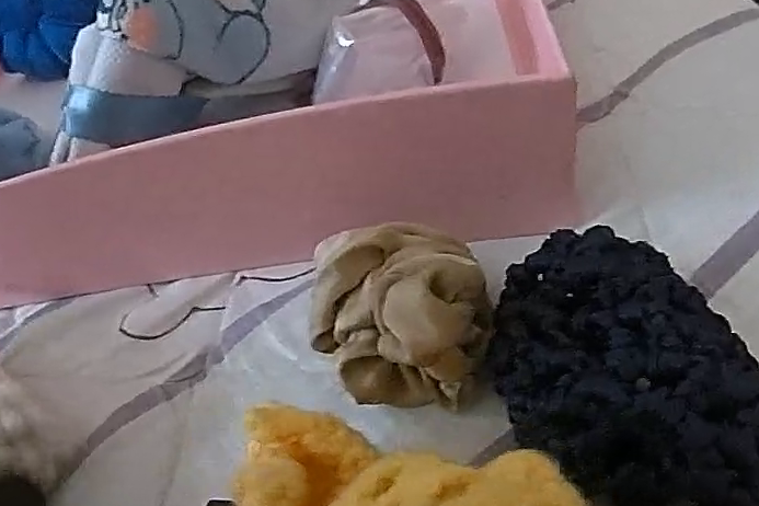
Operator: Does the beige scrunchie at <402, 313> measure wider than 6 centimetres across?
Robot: no
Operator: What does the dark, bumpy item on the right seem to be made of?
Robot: Chunky knitted or crocheted yarn
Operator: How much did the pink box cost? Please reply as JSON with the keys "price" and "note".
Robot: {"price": null, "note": "The photo doesn't show what the box cost, so I can't tell."}
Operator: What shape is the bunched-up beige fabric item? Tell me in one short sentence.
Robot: It is roughly round, with twisted folds a bit like a rose.
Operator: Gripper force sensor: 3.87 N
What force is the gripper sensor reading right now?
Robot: 3.87 N
